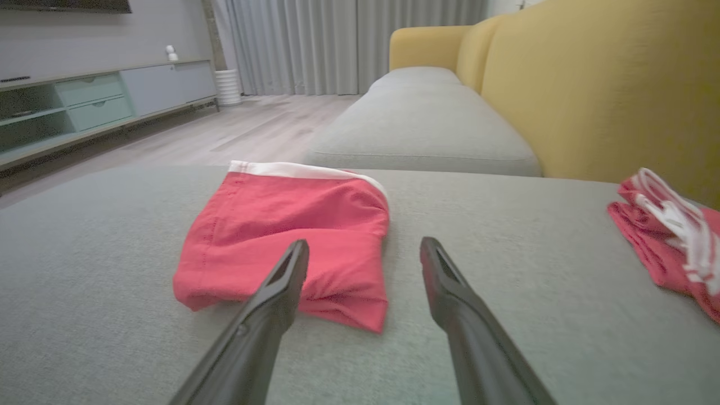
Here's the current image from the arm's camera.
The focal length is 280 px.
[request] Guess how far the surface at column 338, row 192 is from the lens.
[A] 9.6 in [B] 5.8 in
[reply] A
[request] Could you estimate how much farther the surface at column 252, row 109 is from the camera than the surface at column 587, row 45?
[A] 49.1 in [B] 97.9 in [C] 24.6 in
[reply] B
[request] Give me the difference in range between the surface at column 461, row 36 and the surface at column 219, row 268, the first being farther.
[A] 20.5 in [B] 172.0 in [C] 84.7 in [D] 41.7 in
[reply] C
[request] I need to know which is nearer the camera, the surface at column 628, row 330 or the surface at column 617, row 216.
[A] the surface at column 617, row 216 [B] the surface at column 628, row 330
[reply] B
